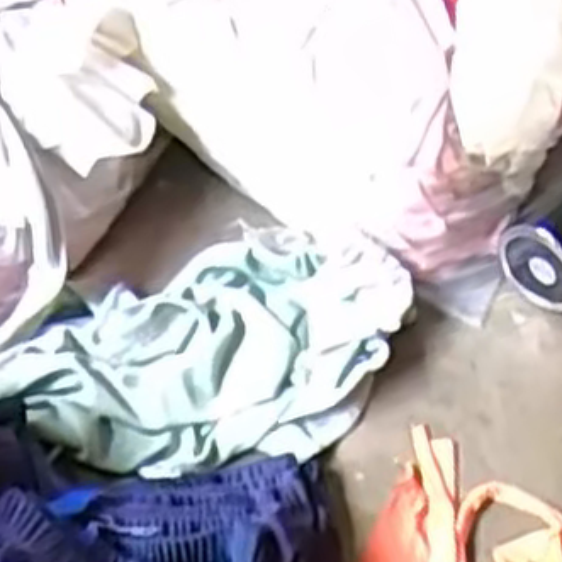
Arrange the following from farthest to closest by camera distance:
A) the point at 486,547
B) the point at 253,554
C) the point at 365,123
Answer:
1. the point at 365,123
2. the point at 486,547
3. the point at 253,554

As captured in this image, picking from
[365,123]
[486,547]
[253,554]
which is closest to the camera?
[253,554]

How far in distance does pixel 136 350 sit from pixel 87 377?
4.0 centimetres

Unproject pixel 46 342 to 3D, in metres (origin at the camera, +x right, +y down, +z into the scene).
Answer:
(-0.165, 0.042, 0.835)

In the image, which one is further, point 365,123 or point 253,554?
point 365,123

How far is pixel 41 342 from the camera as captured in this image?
2.731ft

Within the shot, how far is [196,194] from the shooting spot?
0.959m

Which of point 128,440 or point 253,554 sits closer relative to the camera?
point 253,554

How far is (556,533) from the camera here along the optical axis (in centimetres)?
77.4

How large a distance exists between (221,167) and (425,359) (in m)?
0.215

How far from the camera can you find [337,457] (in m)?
0.804

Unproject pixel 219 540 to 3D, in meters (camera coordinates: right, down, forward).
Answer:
(-0.035, 0.151, 0.695)

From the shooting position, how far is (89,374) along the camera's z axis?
32.07 inches

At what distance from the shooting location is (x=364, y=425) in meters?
0.822

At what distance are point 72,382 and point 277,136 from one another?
0.772 feet

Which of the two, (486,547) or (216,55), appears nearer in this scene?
(486,547)

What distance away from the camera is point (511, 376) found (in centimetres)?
85.2

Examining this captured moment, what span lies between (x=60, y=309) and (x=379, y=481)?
263 mm

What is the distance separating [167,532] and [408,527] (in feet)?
0.562

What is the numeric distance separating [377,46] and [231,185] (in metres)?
0.158

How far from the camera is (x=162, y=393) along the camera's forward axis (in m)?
0.813

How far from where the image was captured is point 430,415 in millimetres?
832

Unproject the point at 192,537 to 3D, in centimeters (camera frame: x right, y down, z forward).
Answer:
(-5.1, 14.9, 69.5)
